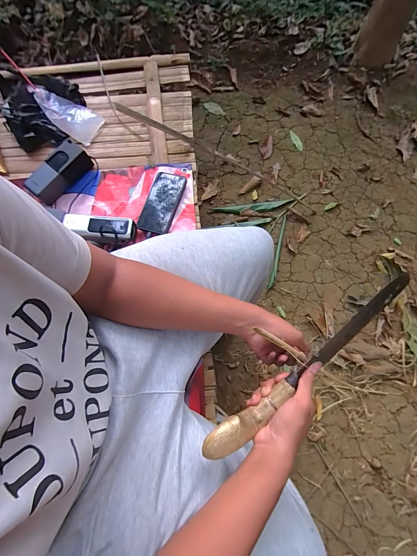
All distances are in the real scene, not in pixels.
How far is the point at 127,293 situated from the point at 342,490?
980 mm

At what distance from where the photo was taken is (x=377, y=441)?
0.881 metres

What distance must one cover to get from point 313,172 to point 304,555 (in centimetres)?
127.6

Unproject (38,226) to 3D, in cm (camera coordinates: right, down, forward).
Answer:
(-17.6, -5.1, 28.9)

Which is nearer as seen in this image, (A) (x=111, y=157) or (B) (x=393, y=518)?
(A) (x=111, y=157)

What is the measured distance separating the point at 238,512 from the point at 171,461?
114 mm

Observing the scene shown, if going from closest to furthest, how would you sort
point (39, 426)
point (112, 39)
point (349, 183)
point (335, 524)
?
point (39, 426), point (335, 524), point (349, 183), point (112, 39)

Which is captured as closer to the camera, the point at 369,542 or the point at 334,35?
the point at 369,542

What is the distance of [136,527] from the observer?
340 mm

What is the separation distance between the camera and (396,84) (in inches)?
53.68

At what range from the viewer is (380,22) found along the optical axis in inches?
51.53

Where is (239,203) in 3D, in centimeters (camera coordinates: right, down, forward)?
(13.6, -31.3, 119.7)

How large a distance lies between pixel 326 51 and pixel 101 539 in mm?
1949

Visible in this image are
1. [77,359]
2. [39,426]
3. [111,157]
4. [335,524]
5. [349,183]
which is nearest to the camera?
[39,426]

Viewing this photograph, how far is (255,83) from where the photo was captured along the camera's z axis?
4.629 feet

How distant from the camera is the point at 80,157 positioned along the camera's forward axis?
68.0cm

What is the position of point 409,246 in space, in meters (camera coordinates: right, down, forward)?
(0.867, -0.128, 1.155)

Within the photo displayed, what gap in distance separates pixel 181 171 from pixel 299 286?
25.59 inches

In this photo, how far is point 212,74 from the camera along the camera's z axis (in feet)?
4.666

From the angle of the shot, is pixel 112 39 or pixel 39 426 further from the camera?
pixel 112 39

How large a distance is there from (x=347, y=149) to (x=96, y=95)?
107.7 centimetres

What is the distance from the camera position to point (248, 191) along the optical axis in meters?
1.210

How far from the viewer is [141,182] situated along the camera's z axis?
697 mm
